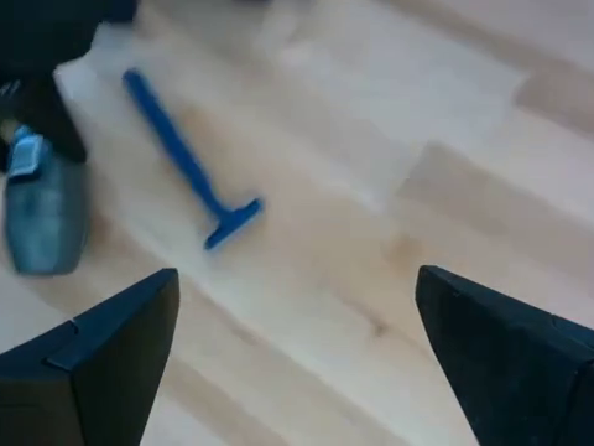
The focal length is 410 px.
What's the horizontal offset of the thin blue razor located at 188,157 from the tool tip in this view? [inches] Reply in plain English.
I need to move sideways to line up with the thin blue razor located at 188,157, and the move is 2.1 inches to the left.
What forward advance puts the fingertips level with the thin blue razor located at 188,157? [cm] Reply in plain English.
The remaining forward travel before the fingers are even with the thin blue razor located at 188,157 is 12.2 centimetres.
